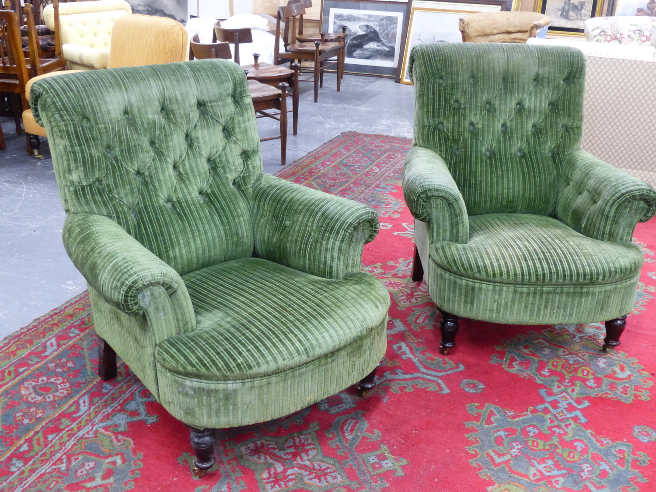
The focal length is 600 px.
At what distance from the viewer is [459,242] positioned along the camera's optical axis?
7.23ft

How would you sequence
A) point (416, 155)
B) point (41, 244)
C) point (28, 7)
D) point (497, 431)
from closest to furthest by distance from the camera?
1. point (497, 431)
2. point (416, 155)
3. point (41, 244)
4. point (28, 7)

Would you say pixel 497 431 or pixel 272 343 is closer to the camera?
pixel 272 343

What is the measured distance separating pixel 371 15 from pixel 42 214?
4.89 metres

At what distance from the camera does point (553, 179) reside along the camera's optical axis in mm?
2600

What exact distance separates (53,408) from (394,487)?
112 centimetres

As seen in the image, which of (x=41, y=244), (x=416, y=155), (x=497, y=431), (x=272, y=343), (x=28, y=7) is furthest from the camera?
(x=28, y=7)

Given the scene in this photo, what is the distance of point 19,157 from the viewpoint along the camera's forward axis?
435cm

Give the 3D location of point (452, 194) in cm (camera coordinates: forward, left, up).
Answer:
(216, -45, 19)

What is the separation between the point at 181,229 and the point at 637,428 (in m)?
1.62

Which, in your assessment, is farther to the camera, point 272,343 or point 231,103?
point 231,103

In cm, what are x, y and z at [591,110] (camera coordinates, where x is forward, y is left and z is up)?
(388, -171, 88)

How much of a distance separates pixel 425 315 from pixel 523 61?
3.79 feet

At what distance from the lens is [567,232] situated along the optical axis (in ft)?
7.63

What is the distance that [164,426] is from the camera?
6.19 ft

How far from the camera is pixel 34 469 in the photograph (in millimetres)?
1707

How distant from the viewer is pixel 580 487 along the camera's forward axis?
1.72m

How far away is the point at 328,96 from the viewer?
6.30 meters

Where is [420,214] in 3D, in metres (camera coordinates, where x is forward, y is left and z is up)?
(2.17, -0.33, 0.11)

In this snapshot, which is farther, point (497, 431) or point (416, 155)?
point (416, 155)

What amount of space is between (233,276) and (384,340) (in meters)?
0.53

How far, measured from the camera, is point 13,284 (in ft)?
8.67

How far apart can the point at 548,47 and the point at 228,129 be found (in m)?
1.44
